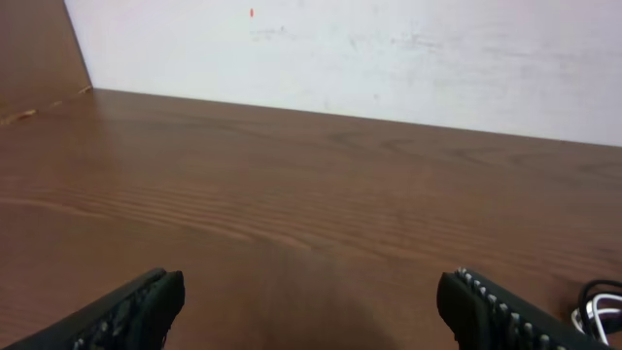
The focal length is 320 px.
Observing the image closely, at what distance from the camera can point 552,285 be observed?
29.9 centimetres

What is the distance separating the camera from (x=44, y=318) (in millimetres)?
243

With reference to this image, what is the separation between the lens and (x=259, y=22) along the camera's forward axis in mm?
536

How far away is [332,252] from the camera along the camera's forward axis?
1.043 ft

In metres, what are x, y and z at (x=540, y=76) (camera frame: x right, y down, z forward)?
(0.382, -0.167, 0.524)

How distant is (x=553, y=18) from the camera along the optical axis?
1.576 feet

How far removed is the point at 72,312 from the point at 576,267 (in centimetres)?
46.7

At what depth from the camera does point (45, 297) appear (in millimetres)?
258

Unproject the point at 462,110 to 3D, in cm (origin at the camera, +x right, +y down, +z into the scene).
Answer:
(27.0, -11.8, 57.0)

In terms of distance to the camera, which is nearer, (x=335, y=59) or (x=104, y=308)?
(x=104, y=308)

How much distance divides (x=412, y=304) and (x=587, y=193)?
0.346m

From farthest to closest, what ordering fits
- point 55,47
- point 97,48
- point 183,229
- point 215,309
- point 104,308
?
point 97,48 > point 55,47 > point 183,229 > point 215,309 > point 104,308

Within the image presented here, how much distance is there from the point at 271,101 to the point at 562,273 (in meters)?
0.502

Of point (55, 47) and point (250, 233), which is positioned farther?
point (55, 47)

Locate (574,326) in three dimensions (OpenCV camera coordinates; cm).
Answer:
(20.7, 11.9, 24.7)

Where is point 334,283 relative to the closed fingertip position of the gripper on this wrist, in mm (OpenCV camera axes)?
(21, 64, 192)

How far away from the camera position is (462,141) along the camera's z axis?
54.4 centimetres

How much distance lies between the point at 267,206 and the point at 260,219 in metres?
0.023

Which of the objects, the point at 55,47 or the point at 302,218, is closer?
the point at 302,218

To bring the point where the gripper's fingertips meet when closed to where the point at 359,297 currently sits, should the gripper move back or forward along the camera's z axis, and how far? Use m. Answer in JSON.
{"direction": "forward", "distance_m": 0.182}

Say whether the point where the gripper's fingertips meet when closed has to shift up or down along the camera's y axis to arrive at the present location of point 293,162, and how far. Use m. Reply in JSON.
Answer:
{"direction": "up", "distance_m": 0.052}

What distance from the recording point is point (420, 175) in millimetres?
446

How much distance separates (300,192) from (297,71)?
272mm

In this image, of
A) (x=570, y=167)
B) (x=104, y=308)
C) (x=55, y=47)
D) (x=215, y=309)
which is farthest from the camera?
(x=55, y=47)

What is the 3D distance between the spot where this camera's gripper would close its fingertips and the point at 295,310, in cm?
18.4

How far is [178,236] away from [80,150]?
0.823 feet

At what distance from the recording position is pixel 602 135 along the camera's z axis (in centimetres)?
56.5
